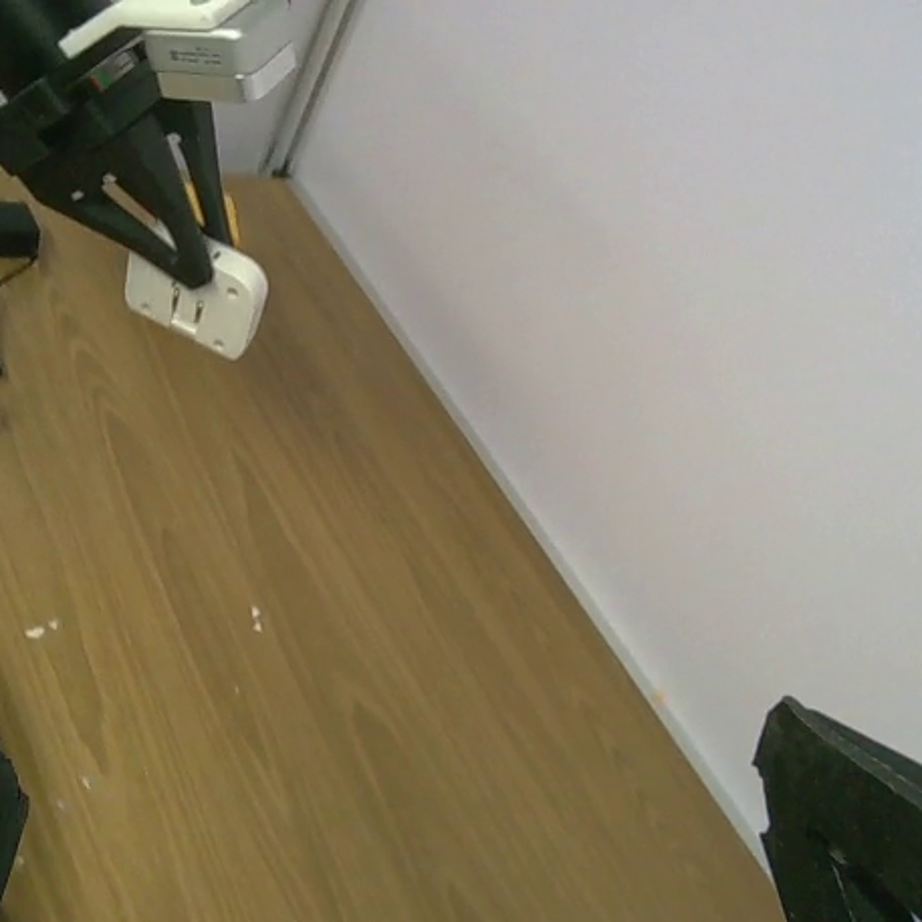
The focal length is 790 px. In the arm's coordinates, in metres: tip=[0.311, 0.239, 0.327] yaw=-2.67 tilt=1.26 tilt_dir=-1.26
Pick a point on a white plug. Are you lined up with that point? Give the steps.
White plug: at (216, 313)
Where the gripper would land if lowered straight down: below the picture
Offset right in the picture ≈ -0.017 m
Offset up in the picture ≈ 0.278 m
Picture right, in the arm's axes = (cos(yaw), sin(yaw)) = (cos(-2.67), sin(-2.67)) = (-0.891, -0.454)
Picture up, in the arm's axes = (-sin(yaw), cos(yaw)) = (0.454, -0.891)
Move = offset right × picture right + offset up × picture up = -0.017 × (-0.891, -0.454) + 0.278 × (0.454, -0.891) = (0.141, -0.240) m
New position = tip + move = (0.311, 0.239) + (0.141, -0.240) = (0.452, -0.001) m
Length of the move = √(0.141² + (-0.240)²) = 0.278 m
Lined up (within 0.02 m)? 0.278 ≥ 0.02, so no
